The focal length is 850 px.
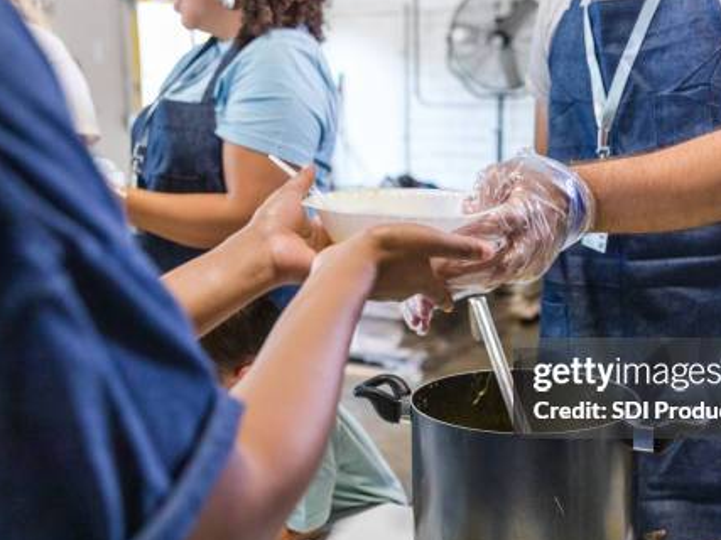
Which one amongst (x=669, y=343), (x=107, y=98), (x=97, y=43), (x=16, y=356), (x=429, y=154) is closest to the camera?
(x=16, y=356)

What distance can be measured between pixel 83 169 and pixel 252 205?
3.54 feet

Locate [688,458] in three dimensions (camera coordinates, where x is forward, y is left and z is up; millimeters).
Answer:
(1078, -425, -245)

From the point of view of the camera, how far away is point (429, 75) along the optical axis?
578 cm

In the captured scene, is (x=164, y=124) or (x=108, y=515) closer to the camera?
(x=108, y=515)

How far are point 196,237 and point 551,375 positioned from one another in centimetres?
76

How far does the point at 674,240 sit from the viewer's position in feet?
3.57

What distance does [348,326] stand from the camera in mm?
493

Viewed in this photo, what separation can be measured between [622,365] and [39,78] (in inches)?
33.4

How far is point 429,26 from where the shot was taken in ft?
18.7

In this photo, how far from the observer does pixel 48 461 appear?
338 mm

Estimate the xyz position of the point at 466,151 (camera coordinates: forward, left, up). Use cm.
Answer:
(575, -72, 81)

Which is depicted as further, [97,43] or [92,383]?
[97,43]

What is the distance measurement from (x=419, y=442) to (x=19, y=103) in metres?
0.50

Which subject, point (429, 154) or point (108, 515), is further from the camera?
point (429, 154)

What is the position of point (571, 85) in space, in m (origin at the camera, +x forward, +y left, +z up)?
(1.21, -0.30, 0.27)

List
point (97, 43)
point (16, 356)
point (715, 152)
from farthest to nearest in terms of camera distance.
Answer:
1. point (97, 43)
2. point (715, 152)
3. point (16, 356)

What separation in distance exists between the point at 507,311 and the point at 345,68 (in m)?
2.51

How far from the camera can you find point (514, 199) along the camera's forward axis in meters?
0.91

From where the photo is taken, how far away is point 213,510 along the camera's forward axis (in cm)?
38

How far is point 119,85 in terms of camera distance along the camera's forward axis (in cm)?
254

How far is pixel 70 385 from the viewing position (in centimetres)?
33

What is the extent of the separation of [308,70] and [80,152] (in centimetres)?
115
